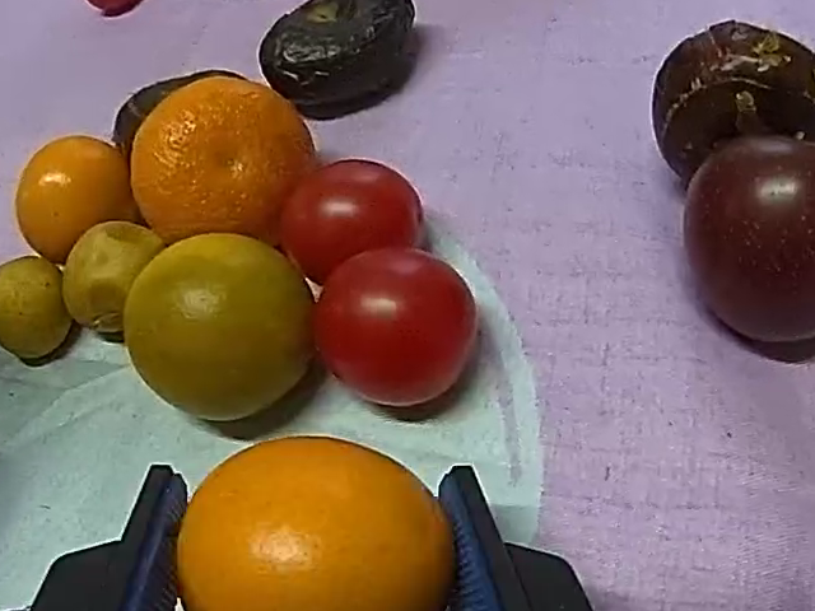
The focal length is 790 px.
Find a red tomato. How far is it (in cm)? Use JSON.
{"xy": [397, 321], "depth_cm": 13.8}
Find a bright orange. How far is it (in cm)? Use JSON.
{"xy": [312, 556], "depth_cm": 9.3}
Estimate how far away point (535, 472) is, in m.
0.136
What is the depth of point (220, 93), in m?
0.180
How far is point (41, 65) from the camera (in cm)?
31.2
